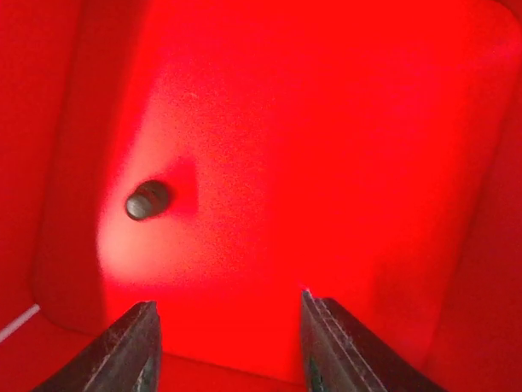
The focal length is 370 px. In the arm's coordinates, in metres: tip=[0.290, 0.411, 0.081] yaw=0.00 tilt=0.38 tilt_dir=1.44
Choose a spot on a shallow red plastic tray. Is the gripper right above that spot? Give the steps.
Shallow red plastic tray: at (353, 118)
Going straight down, the gripper lands at: (232, 256)
Gap right in the image ≈ 0.053 m
Gap up in the image ≈ 0.059 m
Image right, in the arm's axes = (cos(yaw), sin(yaw)) = (cos(0.00), sin(0.00)) = (1.000, 0.000)
Image up, in the arm's axes = (-sin(yaw), cos(yaw)) = (0.000, 1.000)
Move = gap right × image right + gap up × image up = 0.053 × (1.000, 0.000) + 0.059 × (0.000, 1.000) = (0.053, 0.059) m
Goal = tip + move = (0.290, 0.411) + (0.053, 0.059) = (0.343, 0.470) m
Distance to move = √(0.053² + 0.059²) = 0.079 m
Lined up (within 0.02 m)? 0.079 ≥ 0.02, so no
